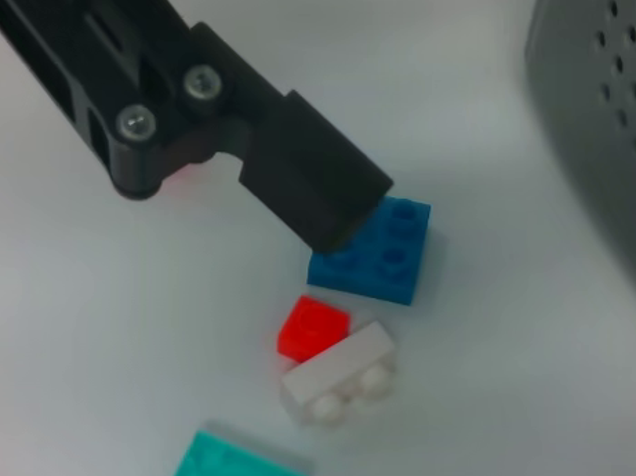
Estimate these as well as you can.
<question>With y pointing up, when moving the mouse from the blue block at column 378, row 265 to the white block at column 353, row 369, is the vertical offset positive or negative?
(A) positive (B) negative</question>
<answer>B</answer>
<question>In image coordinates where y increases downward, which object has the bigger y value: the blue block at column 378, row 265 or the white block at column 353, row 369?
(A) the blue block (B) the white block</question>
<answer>B</answer>
